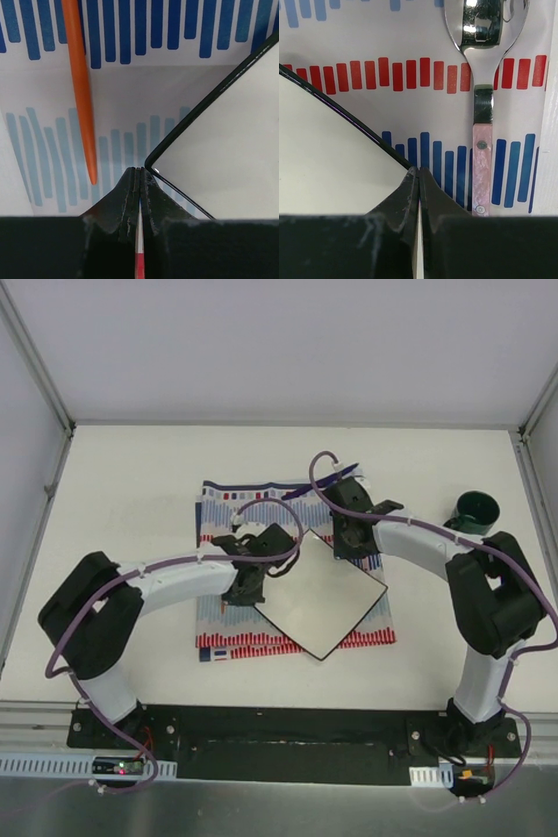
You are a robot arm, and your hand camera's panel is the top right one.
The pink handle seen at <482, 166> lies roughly 48 mm from the fingertips.
